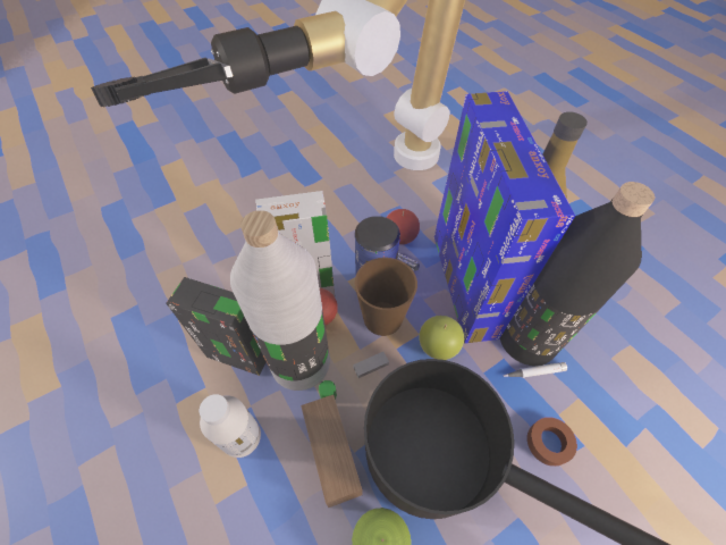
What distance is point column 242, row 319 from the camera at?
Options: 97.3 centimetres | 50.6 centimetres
50.6 centimetres

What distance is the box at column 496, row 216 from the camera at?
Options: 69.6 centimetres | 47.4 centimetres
47.4 centimetres

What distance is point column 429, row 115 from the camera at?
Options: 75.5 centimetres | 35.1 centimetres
75.5 centimetres

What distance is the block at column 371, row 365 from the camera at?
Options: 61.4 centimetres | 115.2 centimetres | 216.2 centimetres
61.4 centimetres

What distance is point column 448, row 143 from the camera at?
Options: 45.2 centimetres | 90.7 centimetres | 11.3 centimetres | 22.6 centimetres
90.7 centimetres

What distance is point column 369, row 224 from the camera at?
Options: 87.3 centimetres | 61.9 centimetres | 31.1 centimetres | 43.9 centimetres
61.9 centimetres

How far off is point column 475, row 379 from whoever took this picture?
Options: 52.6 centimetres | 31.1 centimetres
52.6 centimetres

